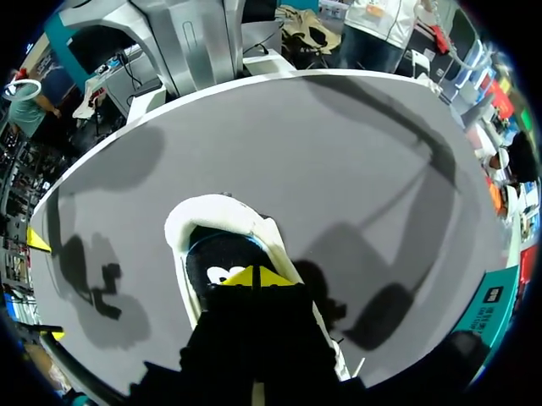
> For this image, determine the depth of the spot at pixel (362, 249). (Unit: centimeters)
19.0 cm
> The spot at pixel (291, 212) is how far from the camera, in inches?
8.1 in
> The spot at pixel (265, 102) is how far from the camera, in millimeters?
269 mm
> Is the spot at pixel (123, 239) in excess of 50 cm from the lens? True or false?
False
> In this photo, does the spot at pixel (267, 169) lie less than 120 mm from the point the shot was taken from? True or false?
False
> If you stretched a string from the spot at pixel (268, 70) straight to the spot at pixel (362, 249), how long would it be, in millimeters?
800 mm
